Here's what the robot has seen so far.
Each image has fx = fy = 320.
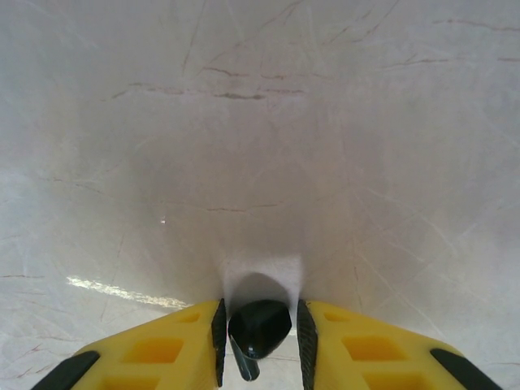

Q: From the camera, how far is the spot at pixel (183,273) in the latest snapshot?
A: about 88 millimetres
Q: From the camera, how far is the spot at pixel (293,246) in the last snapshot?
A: about 82 millimetres
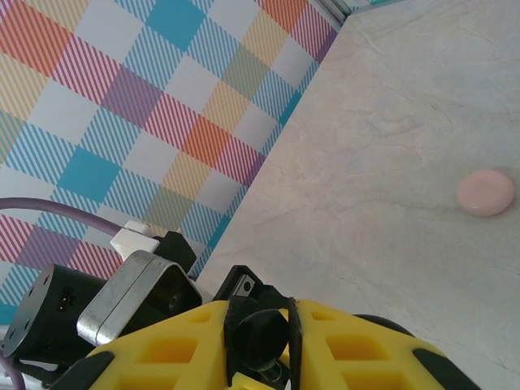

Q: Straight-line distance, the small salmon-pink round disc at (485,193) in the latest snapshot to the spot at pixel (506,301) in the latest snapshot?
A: about 103 millimetres
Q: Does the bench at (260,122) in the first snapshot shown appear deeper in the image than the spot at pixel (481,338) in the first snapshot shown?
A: no
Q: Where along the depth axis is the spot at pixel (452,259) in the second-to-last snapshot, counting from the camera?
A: about 80 millimetres
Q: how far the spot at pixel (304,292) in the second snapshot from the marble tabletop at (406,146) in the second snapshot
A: about 253 millimetres
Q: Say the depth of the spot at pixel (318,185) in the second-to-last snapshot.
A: about 74 millimetres
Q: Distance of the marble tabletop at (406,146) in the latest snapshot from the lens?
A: about 439 millimetres
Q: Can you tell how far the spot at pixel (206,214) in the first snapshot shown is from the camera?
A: about 79 millimetres
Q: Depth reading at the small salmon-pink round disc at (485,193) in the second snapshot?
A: about 318 millimetres
